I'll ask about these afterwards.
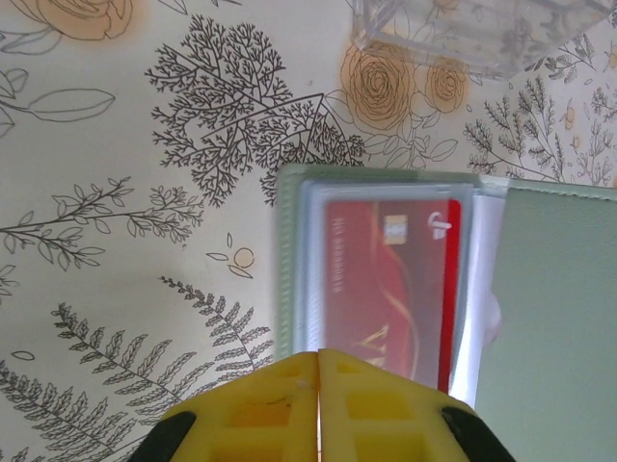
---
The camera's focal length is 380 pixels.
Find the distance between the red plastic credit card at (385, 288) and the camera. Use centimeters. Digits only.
16.1

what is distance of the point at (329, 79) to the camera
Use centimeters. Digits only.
14.3

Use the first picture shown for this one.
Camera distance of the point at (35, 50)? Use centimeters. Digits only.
9.6

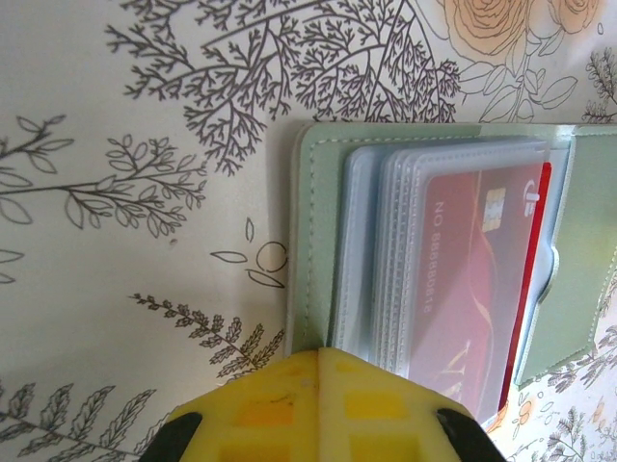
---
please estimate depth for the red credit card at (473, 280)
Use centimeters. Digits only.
10.1

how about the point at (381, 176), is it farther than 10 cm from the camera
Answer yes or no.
no

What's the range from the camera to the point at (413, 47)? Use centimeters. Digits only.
8.8

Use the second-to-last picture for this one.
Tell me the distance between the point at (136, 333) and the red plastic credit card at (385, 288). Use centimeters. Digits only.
9.7

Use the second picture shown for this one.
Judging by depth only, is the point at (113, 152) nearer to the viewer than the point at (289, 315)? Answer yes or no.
yes

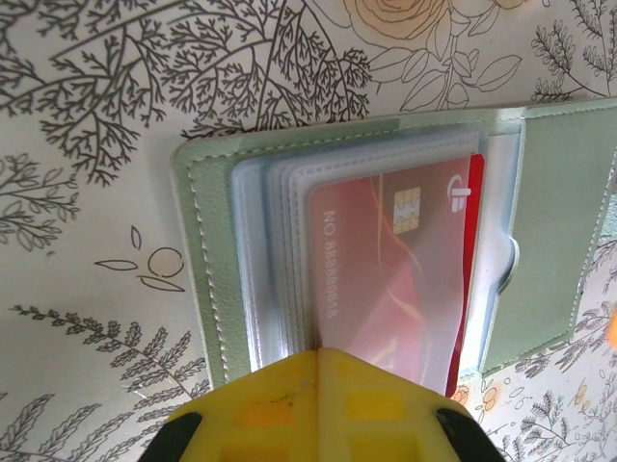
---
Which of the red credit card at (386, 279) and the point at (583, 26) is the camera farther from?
point at (583, 26)

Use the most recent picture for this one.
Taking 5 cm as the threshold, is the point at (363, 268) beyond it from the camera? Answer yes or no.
yes

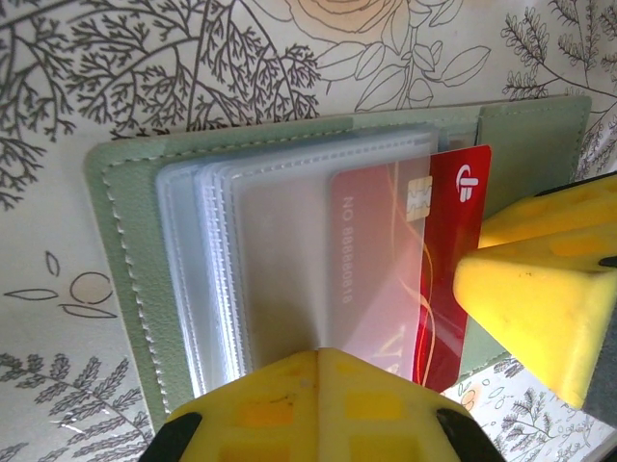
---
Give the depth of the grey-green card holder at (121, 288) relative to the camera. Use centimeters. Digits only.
7.8

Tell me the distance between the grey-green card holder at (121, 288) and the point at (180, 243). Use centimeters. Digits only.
1.5

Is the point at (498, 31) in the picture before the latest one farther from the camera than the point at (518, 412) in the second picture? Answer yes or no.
no

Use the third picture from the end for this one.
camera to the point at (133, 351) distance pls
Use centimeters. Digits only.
7.2

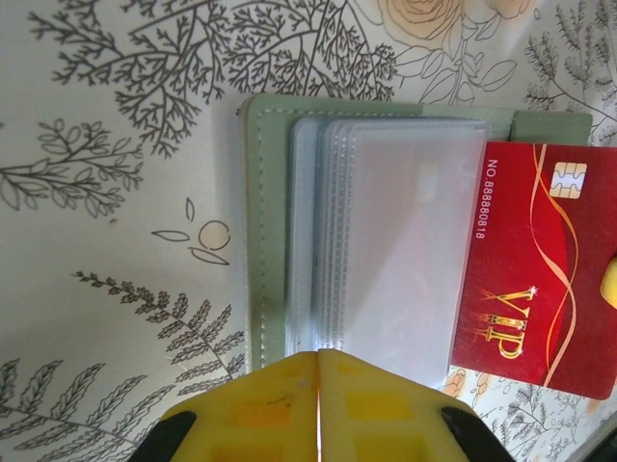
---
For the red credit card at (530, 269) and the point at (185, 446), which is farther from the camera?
red credit card at (530, 269)

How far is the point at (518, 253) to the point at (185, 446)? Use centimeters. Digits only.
11.1

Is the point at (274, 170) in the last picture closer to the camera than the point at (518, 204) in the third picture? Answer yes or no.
yes

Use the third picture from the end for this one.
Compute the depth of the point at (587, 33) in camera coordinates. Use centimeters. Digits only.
13.0

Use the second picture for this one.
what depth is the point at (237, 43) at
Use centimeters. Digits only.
6.7

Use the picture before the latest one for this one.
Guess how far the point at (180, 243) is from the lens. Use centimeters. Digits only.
7.8

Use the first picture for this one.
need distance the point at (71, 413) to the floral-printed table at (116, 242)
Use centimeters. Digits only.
5.3

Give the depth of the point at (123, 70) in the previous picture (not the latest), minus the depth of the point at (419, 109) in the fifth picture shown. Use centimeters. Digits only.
-4.5

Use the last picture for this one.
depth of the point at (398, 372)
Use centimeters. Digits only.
11.9

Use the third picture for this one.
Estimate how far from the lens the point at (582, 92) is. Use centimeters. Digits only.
13.9

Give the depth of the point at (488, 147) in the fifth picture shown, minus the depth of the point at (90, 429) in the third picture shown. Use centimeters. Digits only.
3.2

